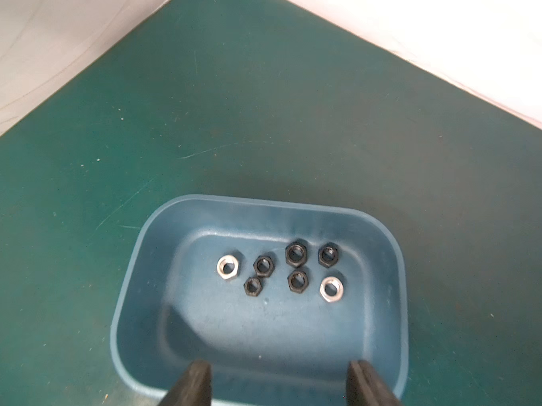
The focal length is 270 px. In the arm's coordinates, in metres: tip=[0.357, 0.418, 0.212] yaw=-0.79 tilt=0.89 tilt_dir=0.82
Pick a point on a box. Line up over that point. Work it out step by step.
Box: pixel (139, 305)
Spot straight below the gripper: (280, 363)
Gap right in the image: about -0.135 m
Gap up in the image: about 0.046 m
Image right, in the arm's axes = (cos(yaw), sin(yaw)) = (cos(-0.79), sin(-0.79)) = (0.704, -0.710)
Image up, in the arm's axes = (-sin(yaw), cos(yaw)) = (0.710, 0.704)
Move = gap right * image right + gap up * image up = -0.135 * (0.704, -0.710) + 0.046 * (0.710, 0.704) = (-0.062, 0.128) m
New position = tip + move = (0.357, 0.418) + (-0.062, 0.128) = (0.295, 0.546) m
Length of the move = sqrt((-0.062)^2 + 0.128^2) = 0.142 m
Lined up before the move (within 0.02 m)? 0.142 >= 0.02, so no
